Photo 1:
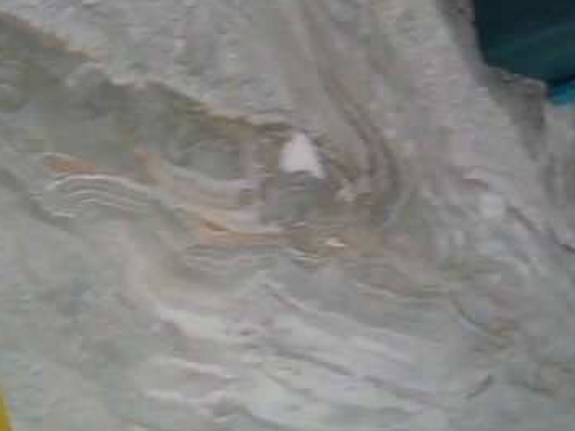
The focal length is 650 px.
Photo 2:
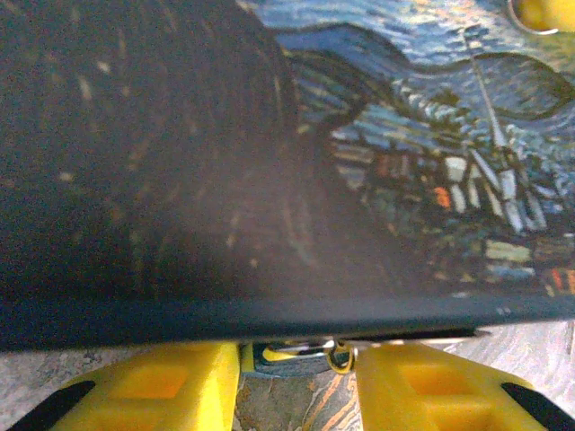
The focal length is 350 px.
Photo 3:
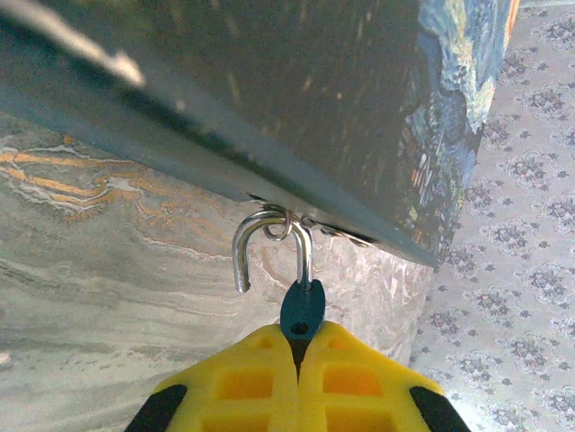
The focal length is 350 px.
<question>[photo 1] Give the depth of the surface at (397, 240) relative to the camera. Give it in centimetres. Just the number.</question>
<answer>28.5</answer>
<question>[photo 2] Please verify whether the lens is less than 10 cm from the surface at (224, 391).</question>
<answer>Yes</answer>
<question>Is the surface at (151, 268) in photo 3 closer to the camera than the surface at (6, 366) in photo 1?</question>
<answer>Yes</answer>
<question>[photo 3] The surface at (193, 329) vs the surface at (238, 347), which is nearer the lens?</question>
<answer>surface at (238, 347)</answer>
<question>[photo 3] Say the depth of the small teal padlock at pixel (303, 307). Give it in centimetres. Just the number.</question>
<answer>9.0</answer>
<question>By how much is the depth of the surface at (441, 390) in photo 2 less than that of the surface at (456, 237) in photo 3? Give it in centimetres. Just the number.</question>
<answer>55.8</answer>
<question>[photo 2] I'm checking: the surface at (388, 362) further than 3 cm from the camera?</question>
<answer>Yes</answer>
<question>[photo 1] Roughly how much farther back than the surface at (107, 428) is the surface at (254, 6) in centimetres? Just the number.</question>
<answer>5.6</answer>
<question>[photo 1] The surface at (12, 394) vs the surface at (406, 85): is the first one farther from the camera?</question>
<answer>No</answer>
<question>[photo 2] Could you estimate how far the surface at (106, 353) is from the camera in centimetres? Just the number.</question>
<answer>8.6</answer>
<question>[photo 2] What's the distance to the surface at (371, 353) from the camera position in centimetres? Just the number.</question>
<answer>7.6</answer>
